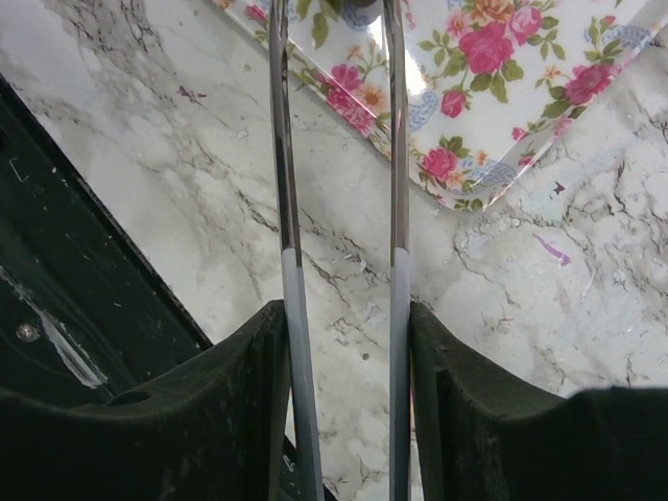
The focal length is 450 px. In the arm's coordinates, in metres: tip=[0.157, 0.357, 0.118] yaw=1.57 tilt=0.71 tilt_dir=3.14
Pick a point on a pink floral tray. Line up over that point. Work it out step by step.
Pink floral tray: at (511, 60)
Where the gripper would land: (357, 256)
Offset right in the picture ≈ 0.079 m
Offset up in the picture ≈ 0.100 m
Picture right, in the arm's axes = (cos(yaw), sin(yaw)) = (cos(1.57), sin(1.57)) = (0.001, 1.000)
Picture up, in the arm's axes = (-sin(yaw), cos(yaw)) = (-1.000, 0.001)
Move = offset right × picture right + offset up × picture up = 0.079 × (0.001, 1.000) + 0.100 × (-1.000, 0.001) = (-0.100, 0.079) m
Goal = tip + move = (0.157, 0.357) + (-0.100, 0.079) = (0.057, 0.436) m
Distance to move = √((-0.100)² + 0.079²) = 0.127 m
Lined up to begin with (within 0.02 m)? 0.127 ≥ 0.02, so no
